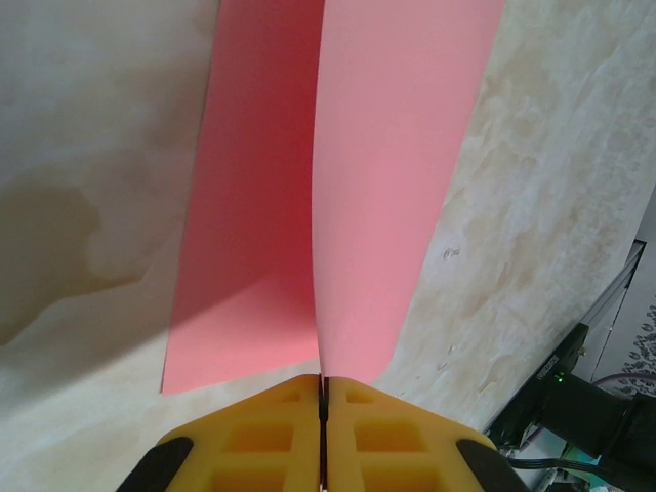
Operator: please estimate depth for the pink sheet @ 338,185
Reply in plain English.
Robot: Roughly 12.1 cm from the viewpoint.
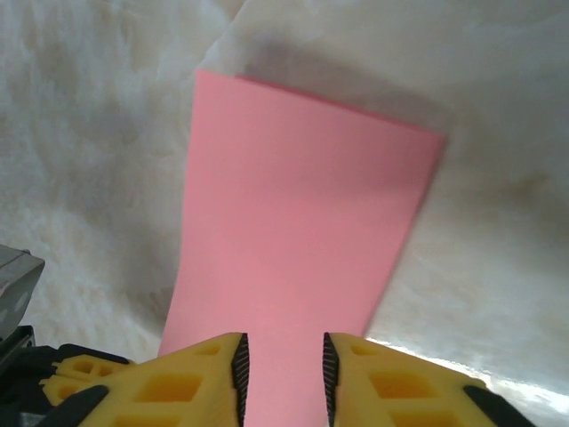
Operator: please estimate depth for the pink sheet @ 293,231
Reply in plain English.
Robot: Roughly 15.5 cm from the viewpoint.
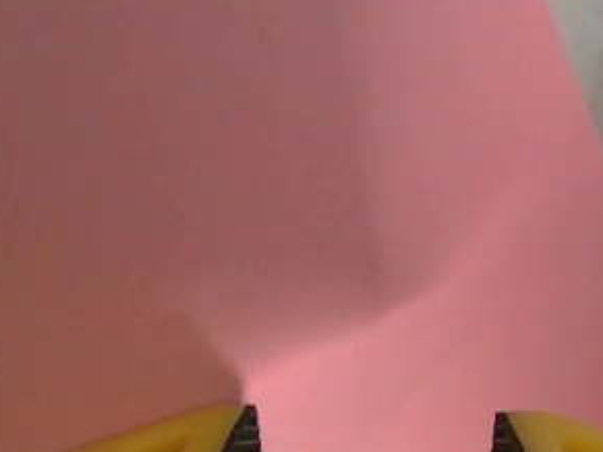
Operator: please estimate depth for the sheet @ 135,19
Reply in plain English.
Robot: Roughly 7.0 cm from the viewpoint.
